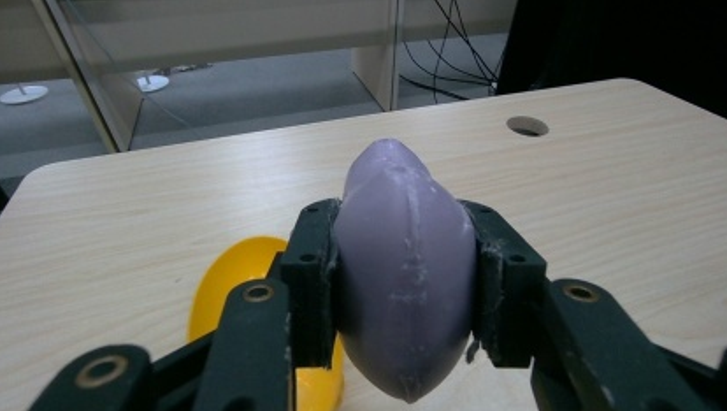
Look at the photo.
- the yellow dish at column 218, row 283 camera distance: 236 mm.
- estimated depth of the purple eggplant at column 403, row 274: 73 mm.
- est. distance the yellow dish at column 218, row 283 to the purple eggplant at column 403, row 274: 194 mm.
